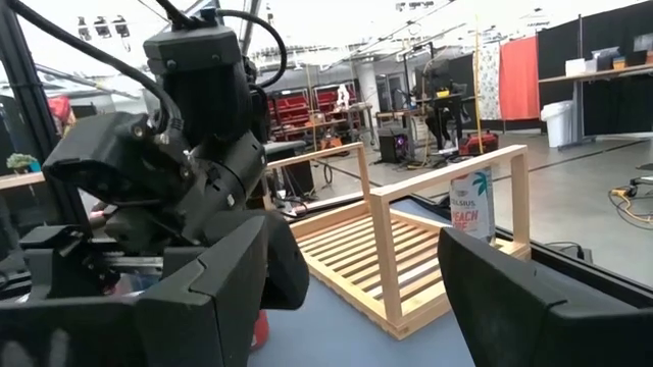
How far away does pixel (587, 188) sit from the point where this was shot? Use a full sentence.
The z-distance from the camera to pixel (587, 188) is 3.224 m.
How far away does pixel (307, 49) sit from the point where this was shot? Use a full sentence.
The z-distance from the camera to pixel (307, 49) is 5.179 m.
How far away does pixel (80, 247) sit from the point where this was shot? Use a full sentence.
The z-distance from the camera to pixel (80, 247) is 0.193 m.
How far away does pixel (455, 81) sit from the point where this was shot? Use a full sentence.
The z-distance from the camera to pixel (455, 81) is 5.244 m.
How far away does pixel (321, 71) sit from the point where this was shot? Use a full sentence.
The z-distance from the camera to pixel (321, 71) is 5.299 m.
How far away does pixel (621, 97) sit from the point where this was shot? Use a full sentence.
The z-distance from the camera to pixel (621, 97) is 4.569 m.
